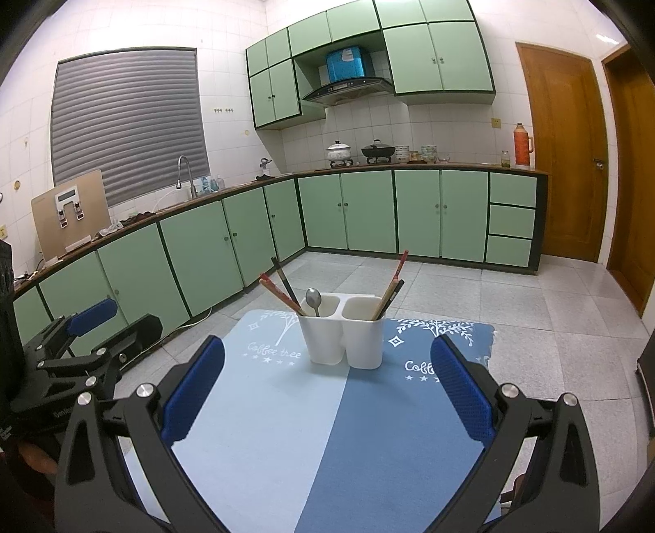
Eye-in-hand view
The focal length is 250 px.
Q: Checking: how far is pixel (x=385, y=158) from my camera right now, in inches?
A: Depth: 81.3 inches.
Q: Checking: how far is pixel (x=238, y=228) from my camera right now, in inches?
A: Depth: 69.7 inches.
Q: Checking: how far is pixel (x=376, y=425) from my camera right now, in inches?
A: Depth: 12.9 inches.
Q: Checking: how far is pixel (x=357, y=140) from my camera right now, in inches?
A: Depth: 91.9 inches.
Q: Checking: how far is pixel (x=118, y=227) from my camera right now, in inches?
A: Depth: 43.4 inches.
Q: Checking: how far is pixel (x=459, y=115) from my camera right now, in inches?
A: Depth: 67.7 inches.
